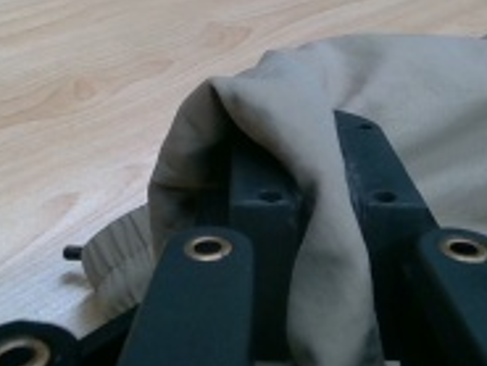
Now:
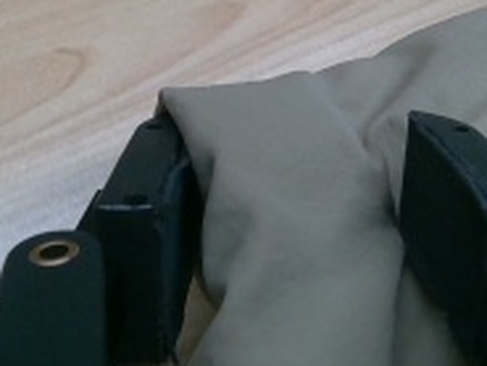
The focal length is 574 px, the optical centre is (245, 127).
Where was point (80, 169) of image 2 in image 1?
out of view
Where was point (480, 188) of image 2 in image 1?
on the gripper
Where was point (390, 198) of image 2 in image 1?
hidden
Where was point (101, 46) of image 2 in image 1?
out of view
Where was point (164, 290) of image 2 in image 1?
on the gripper
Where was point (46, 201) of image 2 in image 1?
out of view
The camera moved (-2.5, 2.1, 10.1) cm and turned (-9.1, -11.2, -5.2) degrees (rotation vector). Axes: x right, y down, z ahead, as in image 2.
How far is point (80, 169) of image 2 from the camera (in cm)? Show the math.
Same point in image 1: out of view, so can't triangulate
Depth ≈ 14.0 cm
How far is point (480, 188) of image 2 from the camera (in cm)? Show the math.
Same point in image 1: it moves with the camera, so can't triangulate
Depth ≈ 7.8 cm
